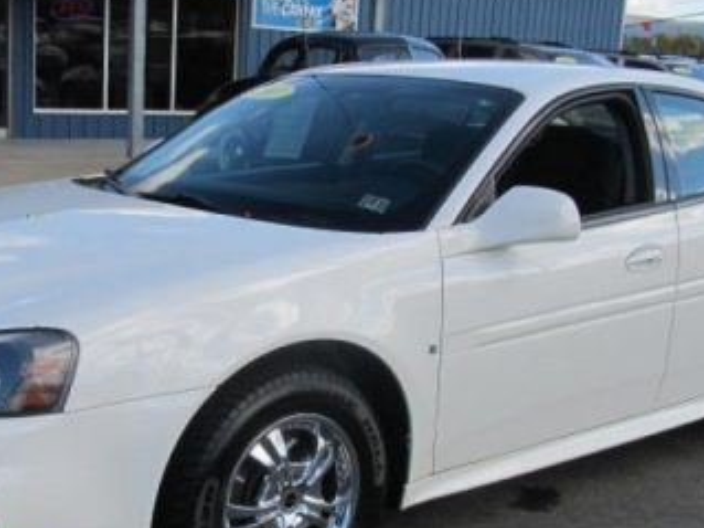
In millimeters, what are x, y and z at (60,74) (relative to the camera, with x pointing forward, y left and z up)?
(17872, 4341, 2827)

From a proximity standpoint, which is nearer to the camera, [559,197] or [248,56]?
[559,197]

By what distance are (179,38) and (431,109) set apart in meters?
15.6

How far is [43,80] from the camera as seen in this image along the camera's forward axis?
17.7m

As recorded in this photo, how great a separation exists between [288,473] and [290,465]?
25 millimetres

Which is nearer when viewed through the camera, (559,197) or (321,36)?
(559,197)

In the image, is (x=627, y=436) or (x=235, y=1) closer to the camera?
(x=627, y=436)

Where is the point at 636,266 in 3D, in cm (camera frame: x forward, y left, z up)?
(424, -98, -1)

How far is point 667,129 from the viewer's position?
15.0 ft

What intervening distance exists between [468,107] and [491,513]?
1.44 m

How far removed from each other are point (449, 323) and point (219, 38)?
1678 centimetres

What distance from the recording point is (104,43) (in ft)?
59.9

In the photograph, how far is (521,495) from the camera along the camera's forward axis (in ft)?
14.8

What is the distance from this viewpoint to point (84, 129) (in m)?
18.2

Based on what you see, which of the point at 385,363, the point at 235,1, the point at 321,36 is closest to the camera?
the point at 385,363

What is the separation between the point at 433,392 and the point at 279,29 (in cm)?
1715

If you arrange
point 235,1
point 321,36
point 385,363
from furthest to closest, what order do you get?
1. point 235,1
2. point 321,36
3. point 385,363

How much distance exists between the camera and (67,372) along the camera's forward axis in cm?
289

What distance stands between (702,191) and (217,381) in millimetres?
2345

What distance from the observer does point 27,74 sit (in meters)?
17.4

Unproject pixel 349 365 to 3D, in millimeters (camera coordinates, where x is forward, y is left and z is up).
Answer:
(3446, 7, -290)

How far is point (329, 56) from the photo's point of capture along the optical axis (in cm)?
1372

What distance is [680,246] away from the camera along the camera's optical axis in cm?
441
